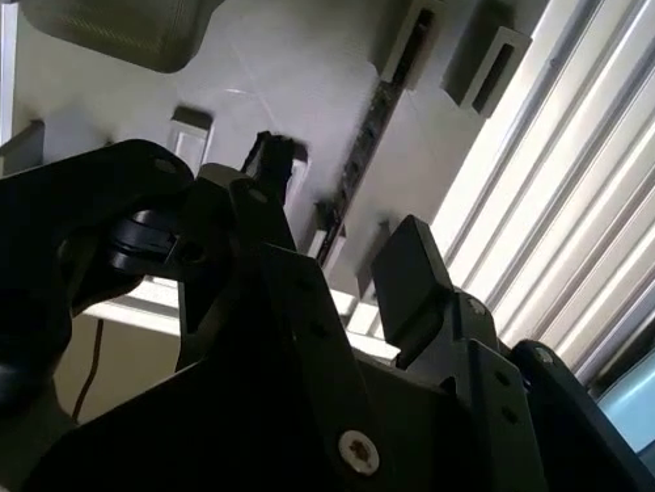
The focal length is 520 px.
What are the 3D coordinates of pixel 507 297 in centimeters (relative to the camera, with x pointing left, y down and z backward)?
(-10.7, 3.0, -31.0)

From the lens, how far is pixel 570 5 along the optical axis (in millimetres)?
220

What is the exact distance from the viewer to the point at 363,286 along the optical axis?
0.271 metres

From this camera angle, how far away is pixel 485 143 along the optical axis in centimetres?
25.5

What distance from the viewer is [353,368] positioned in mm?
77

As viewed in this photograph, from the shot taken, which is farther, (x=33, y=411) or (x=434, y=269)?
(x=434, y=269)

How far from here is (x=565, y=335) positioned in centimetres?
32.7

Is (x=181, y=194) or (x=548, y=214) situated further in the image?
(x=548, y=214)

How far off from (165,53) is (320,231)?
166 mm

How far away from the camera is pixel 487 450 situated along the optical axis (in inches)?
2.91

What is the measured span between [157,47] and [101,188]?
1.03 inches

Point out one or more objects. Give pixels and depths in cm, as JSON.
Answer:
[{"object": "ram", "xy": [363, 152], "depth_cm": 23.9}]

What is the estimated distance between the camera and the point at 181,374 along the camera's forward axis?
0.073 m

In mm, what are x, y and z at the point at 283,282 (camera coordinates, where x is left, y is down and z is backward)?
(7, 6, -87)

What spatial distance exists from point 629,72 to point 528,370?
19.2cm

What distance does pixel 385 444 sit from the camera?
67 millimetres

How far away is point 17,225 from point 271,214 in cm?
4.7
